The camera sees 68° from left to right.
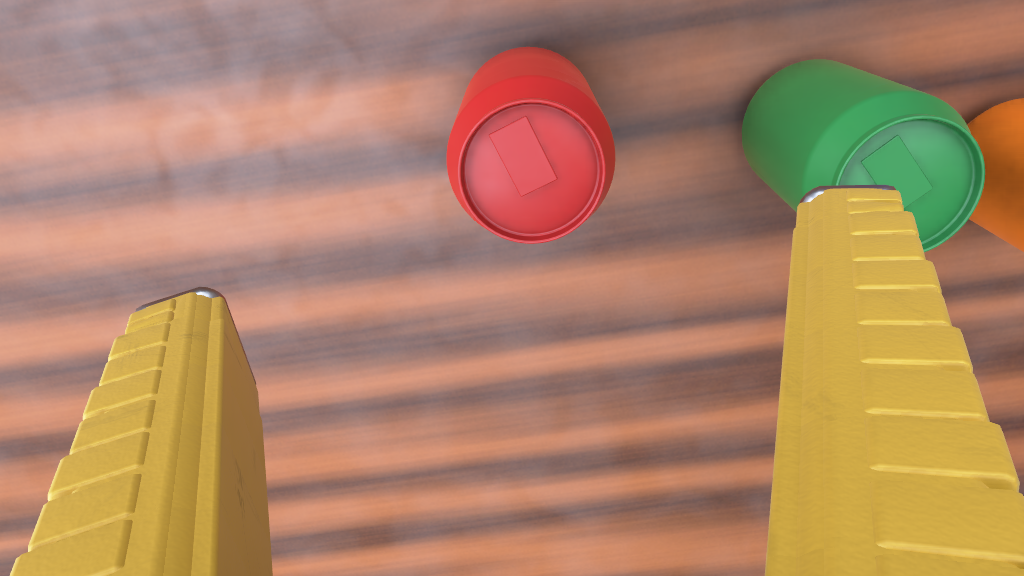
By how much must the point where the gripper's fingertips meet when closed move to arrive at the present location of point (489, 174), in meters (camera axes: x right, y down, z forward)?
(-0.008, -0.040, 0.089)

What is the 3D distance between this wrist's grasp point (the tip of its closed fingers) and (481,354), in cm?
24.3

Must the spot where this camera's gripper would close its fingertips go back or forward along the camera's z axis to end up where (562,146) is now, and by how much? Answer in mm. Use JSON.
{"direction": "forward", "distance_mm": 85}

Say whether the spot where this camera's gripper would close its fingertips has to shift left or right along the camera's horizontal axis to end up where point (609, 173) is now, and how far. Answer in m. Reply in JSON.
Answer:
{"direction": "right", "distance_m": 0.034}

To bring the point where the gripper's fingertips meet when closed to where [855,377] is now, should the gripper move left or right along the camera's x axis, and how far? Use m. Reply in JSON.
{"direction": "right", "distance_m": 0.042}

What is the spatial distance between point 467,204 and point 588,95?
0.186ft

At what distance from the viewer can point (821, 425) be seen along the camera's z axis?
0.285 feet

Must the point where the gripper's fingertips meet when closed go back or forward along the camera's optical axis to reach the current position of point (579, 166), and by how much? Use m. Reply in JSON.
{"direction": "forward", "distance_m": 0.088}

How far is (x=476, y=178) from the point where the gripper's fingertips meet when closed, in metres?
0.099

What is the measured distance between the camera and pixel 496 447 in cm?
43.3

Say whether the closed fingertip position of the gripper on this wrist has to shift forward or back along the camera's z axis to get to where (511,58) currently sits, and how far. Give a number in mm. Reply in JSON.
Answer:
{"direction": "forward", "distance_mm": 134}

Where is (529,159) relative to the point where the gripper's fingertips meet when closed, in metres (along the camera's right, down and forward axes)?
(0.006, -0.045, 0.086)

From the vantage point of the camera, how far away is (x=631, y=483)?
1.451 feet

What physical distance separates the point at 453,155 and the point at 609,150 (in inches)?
2.11

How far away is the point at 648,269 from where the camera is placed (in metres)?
0.387

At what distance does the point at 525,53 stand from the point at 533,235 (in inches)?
3.48

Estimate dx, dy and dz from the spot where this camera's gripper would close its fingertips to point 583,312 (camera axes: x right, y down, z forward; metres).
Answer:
(0.037, 0.011, 0.229)

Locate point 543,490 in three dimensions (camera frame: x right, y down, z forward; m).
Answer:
(0.018, 0.118, 0.445)

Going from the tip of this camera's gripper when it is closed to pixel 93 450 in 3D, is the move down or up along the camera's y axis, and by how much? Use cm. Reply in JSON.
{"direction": "down", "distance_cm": 2.1}

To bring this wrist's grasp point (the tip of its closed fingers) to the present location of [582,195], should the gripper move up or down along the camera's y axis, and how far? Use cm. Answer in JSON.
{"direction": "up", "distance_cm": 3.3}
